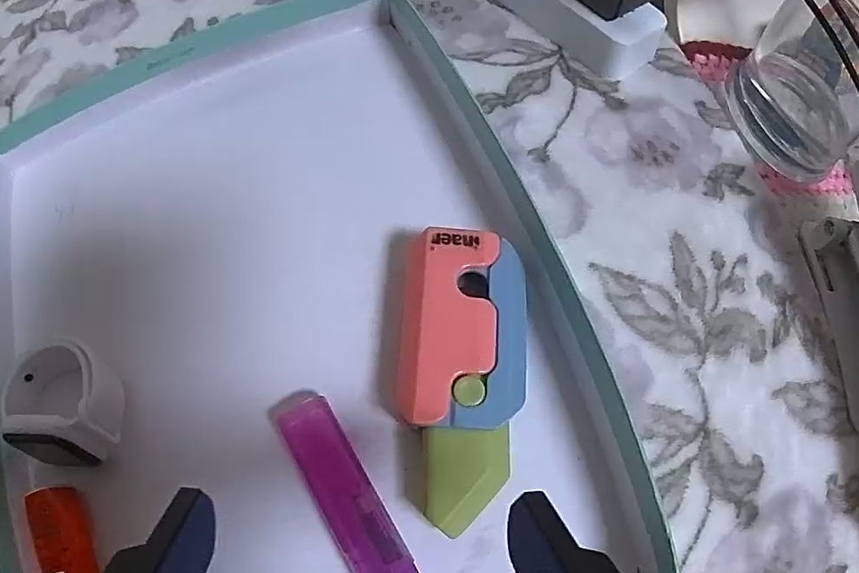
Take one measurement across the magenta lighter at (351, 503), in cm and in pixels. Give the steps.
Physical span ≈ 2.1 cm
Edges: (322, 520), (376, 490)
Span in the image = √((376 - 322)² + (520 - 490)²) = 62 px
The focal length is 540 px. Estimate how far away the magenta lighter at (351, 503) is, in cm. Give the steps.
Depth = focal length · physical span / span in the image = 540 · 2.1 / 62 = 18.3 cm
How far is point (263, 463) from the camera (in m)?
0.190
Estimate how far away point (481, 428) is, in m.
0.169
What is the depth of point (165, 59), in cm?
22.7
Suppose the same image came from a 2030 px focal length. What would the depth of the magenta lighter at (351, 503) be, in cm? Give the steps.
Depth = focal length · physical span / span in the image = 2030 · 2.1 / 62 = 68.8 cm
